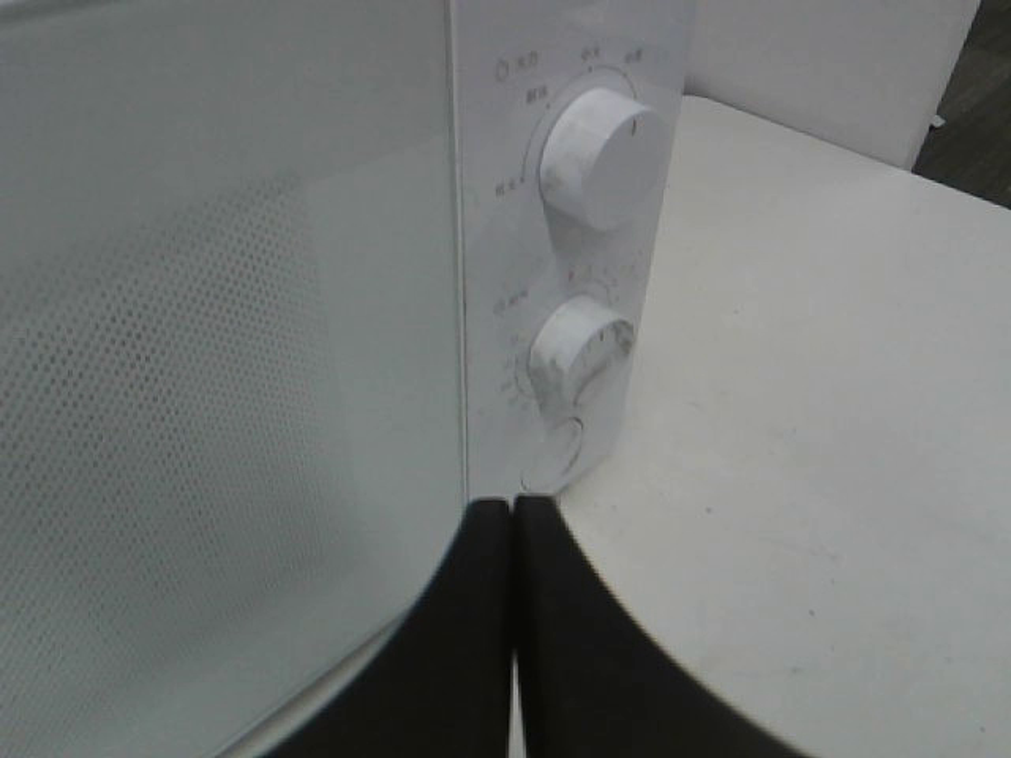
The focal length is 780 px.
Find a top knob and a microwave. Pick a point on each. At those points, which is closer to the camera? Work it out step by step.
Top knob: at (605, 149), depth ≈ 20.4 cm
Microwave: at (327, 245), depth ≈ 17.6 cm
Depths: 17.6 < 20.4
Closer to the camera: microwave
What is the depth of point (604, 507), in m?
0.356
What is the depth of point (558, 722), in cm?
6.5
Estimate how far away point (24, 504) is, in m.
0.153
